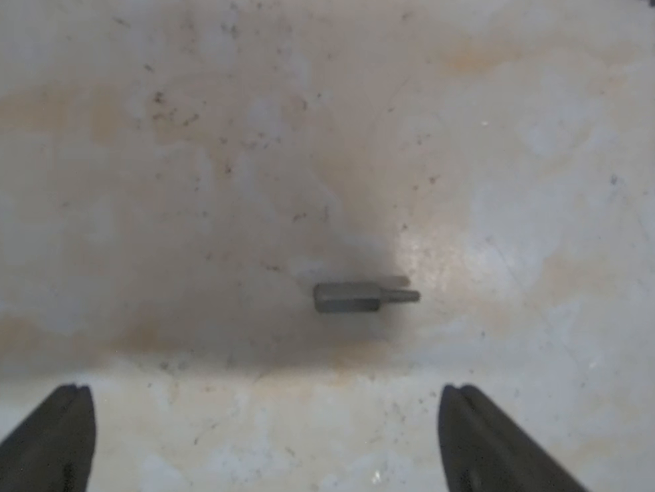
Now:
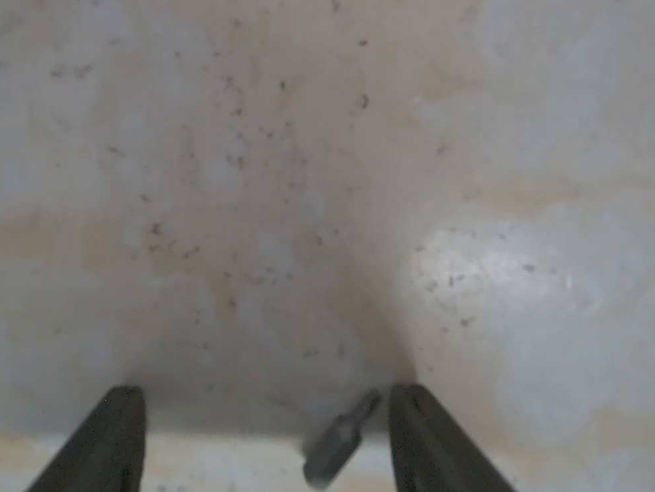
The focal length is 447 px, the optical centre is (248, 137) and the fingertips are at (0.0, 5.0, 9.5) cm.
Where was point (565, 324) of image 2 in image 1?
[517, 177]
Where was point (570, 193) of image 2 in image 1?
[513, 53]
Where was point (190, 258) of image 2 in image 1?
[190, 126]
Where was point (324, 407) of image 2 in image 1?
[313, 271]
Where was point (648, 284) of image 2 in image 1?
[581, 137]
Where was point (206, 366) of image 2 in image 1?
[205, 234]
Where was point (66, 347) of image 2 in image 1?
[72, 221]
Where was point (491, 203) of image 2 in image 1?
[448, 65]
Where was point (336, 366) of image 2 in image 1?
[322, 227]
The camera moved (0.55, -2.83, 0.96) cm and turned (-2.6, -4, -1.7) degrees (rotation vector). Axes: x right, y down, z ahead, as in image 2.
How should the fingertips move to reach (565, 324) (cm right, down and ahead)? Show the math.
In image 1: (517, 177)
Lens distortion: small
With the camera's turn undone = (517, 177) rotated by (2.6, 4, 1.7) degrees = (559, 167)
Parallax in y = 167 - 324 = -157 px
Pixels from centre = 167 - 137 = 30 px
Depth = (focal length · move down - pixels from centre · move ahead) / parallax = (447 · (-2.83) - 30 · 0.96) / (-157) = (-1265.01 - 28.8) / (-157) = -1293.81 / (-157) = 8.2 cm
Right of the camera ≈ 5.8 cm
Down from the camera ≈ 3.2 cm
From the fingertips = (right, down, depth) - fingertips = (5.8, 3.2, 8.2) - (0.0, 5.0, 9.5) = (5.8, -1.8, -1.3) cm
Between the fingers? no
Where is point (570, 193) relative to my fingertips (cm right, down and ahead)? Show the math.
In image 1: (513, 53)
Lens distortion: small
With the camera's turn undone = (513, 53) rotated by (2.6, 4, 1.7) degrees = (563, 36)
Parallax in y = 36 - 193 = -157 px
Pixels from centre = 36 - 137 = -101 px
Depth = (focal length · move down - pixels from centre · move ahead) / parallax = (447 · (-2.83) - (-101) · 0.96) / (-157) = (-1265.01 - (-96.96)) / (-157) = -1168.05 / (-157) = 7.4 cm
Right of the camera = (x - centre x) · depth / focal length = (570 - 248) · 7.4 / 447 = 5.3 cm
Down from the camera = (y - centre y) · depth / focal length = (193 - 137) · 7.4 / 447 = 0.9 cm
From the fingertips = (right, down, depth) - fingertips = (5.3, 0.9, 7.4) - (0.0, 5.0, 9.5) = (5.3, -4.1, -2.1) cm
Between the fingers? no
